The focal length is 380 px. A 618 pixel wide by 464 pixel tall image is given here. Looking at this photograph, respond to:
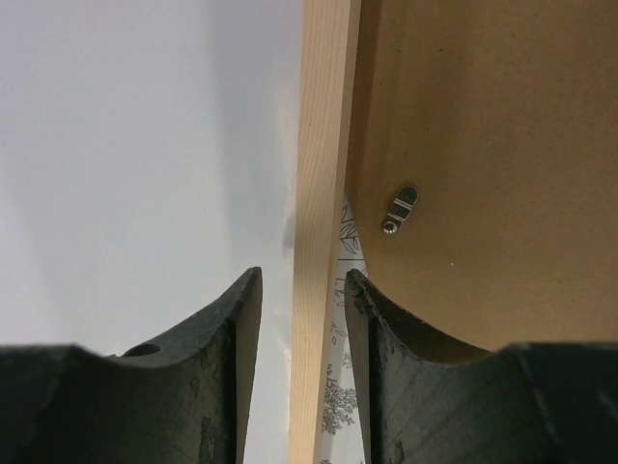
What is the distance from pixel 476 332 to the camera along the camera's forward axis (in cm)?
16.8

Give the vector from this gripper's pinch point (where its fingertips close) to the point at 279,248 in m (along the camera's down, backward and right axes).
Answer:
(-0.010, -0.027, -0.011)

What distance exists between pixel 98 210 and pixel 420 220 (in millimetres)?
163

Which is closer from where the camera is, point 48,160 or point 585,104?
point 585,104

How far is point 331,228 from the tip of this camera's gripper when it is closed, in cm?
2.4

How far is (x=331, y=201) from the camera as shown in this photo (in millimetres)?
136

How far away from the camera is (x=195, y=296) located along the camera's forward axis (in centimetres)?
20.5

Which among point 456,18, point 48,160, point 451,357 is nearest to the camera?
point 451,357

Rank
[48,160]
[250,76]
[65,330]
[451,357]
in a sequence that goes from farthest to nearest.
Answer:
[65,330] → [48,160] → [250,76] → [451,357]

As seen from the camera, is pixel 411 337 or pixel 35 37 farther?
pixel 35 37

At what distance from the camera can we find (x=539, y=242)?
14.5 centimetres

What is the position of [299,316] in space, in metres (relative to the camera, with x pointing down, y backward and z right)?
(0.037, -0.167, -0.003)

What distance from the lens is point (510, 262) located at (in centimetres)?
15.1

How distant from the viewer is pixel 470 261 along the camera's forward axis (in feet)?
0.510

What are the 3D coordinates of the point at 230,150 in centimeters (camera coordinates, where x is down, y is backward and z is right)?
(-3.6, -16.2, -3.3)

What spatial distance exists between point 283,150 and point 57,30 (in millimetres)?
111

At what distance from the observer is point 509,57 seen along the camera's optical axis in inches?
4.85

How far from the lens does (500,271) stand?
154 mm

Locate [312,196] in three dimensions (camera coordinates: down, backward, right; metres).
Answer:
(-0.014, -0.140, 0.002)

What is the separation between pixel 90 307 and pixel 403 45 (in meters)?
0.225

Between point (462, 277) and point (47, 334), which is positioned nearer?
point (462, 277)

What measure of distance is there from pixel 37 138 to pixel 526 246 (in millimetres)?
232

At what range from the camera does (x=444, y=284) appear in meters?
0.163

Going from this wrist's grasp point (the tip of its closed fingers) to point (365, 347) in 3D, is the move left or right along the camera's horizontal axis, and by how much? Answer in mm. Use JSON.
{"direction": "right", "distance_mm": 17}

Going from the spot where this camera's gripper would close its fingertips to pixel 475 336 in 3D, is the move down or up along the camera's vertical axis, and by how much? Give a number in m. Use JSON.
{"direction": "down", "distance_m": 0.029}

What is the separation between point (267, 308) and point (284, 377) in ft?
0.152

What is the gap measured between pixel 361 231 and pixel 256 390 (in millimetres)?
124
